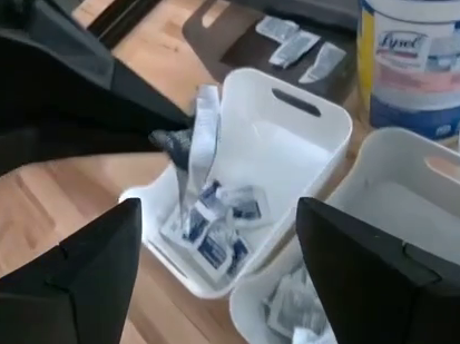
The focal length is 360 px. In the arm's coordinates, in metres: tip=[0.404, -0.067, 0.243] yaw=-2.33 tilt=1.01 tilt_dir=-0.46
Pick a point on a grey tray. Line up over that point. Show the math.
Grey tray: pixel (451, 205)
Spot straight below the gripper: (330, 319)
Offset right in the image ≈ 0.112 m
Offset up in the image ≈ 0.077 m
Image right, in the arm's axes = (cos(yaw), sin(yaw)) = (cos(-2.33), sin(-2.33)) = (-0.688, -0.725)
Image up, in the arm's axes = (-sin(yaw), cos(yaw)) = (0.725, -0.688)
Move = offset right × image right + offset up × image up = 0.112 × (-0.688, -0.725) + 0.077 × (0.725, -0.688) = (-0.021, -0.134) m
New position = tip + move = (0.404, -0.067) + (-0.021, -0.134) = (0.383, -0.201) m
Distance to move = √((-0.021)² + (-0.134)²) = 0.136 m
Lined up before the move (within 0.02 m)? 0.136 ≥ 0.02, so no
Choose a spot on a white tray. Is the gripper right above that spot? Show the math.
White tray: pixel (316, 126)
Spot straight below the gripper: (330, 319)
Offset right in the image ≈ 0.025 m (as if seen from straight overhead; perspective puts the point's pixel left of the landing spot)
Offset up in the image ≈ 0.166 m
Image right, in the arm's axes = (cos(yaw), sin(yaw)) = (cos(-2.33), sin(-2.33)) = (-0.688, -0.725)
Image up, in the arm's axes = (-sin(yaw), cos(yaw)) = (0.725, -0.688)
Move = offset right × image right + offset up × image up = 0.025 × (-0.688, -0.725) + 0.166 × (0.725, -0.688) = (0.103, -0.132) m
New position = tip + move = (0.404, -0.067) + (0.103, -0.132) = (0.507, -0.199) m
Distance to move = √(0.103² + (-0.132)²) = 0.167 m
Lined up (within 0.02 m)? 0.167 ≥ 0.02, so no
